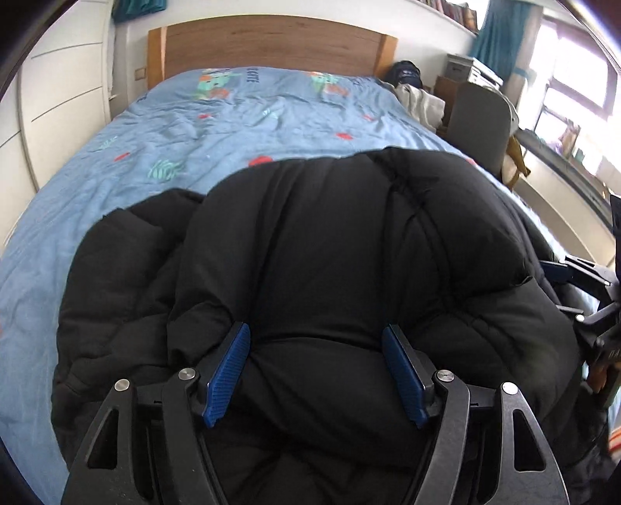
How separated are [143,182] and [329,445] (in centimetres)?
39.9

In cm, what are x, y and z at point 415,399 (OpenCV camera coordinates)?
(3.5, 4.7, 6.7)

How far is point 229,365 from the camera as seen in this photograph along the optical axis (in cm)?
8.2

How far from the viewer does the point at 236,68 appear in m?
0.899

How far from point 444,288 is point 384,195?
6.0 cm

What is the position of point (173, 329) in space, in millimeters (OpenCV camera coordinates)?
(-66, 31, 94)

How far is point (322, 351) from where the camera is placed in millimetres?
96

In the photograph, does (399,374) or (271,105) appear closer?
(399,374)

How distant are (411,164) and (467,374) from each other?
120 millimetres

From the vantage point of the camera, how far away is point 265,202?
123mm

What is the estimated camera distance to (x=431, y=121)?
1.158 metres

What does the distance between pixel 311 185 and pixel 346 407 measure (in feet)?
0.365

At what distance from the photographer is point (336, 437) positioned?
78 mm

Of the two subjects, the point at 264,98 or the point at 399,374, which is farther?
the point at 264,98

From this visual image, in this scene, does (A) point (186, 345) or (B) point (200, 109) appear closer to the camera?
(A) point (186, 345)

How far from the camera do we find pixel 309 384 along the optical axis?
0.289ft

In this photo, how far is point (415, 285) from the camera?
4.14 inches

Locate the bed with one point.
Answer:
(232,128)
